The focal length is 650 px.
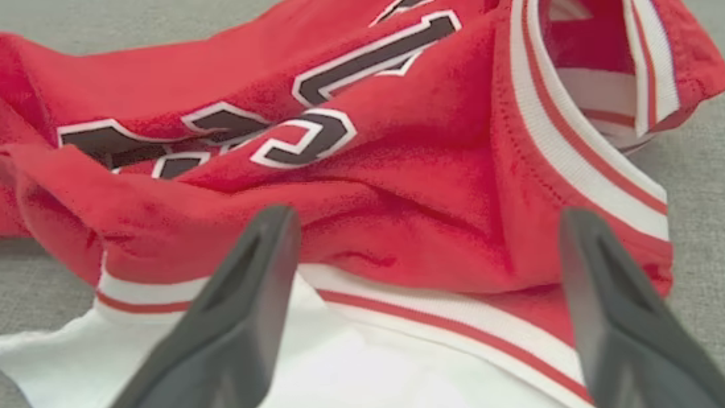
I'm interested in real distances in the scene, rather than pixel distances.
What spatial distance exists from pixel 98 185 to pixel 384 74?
8.5 cm

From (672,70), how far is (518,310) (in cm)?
9.2

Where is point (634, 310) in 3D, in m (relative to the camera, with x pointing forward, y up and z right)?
(0.083, -0.014, 0.035)

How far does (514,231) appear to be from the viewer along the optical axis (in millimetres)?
186

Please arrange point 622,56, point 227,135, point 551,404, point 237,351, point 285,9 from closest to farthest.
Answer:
point 237,351 < point 551,404 < point 622,56 < point 227,135 < point 285,9

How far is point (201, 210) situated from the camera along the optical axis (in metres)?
0.173

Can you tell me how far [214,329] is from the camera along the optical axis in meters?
0.084

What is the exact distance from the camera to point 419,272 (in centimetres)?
20.2

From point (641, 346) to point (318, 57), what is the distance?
167mm

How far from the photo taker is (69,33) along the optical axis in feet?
1.168

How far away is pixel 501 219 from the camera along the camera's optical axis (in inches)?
7.47

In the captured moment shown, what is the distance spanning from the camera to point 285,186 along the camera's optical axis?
192 millimetres

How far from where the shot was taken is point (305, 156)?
0.623ft

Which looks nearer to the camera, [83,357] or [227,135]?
[83,357]

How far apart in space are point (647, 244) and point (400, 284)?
0.249 feet

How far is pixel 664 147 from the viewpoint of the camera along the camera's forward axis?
25.6 centimetres

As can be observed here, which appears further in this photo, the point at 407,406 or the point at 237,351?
the point at 407,406

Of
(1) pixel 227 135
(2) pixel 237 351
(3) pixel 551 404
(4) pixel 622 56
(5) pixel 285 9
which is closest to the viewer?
(2) pixel 237 351

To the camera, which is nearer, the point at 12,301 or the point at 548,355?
the point at 548,355

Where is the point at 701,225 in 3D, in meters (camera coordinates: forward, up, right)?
(0.228, -0.008, 0.123)

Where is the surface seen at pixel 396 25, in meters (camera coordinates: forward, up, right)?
(0.216, 0.060, 0.012)

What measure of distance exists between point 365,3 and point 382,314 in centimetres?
12.5

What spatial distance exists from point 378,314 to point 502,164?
59 mm
